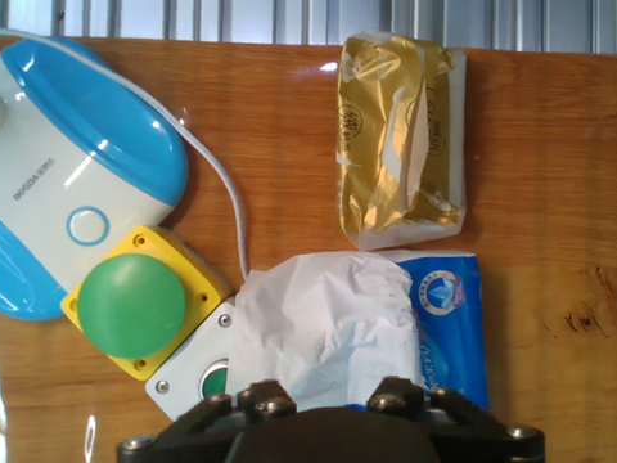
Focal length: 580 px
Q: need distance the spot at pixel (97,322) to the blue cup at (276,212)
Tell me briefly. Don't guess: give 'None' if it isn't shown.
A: None
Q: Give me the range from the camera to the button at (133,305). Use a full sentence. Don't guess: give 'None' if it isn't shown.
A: As far as I can tell, the button at (133,305) is 343 millimeters from the camera.
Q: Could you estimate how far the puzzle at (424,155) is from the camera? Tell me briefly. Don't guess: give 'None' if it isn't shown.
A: None
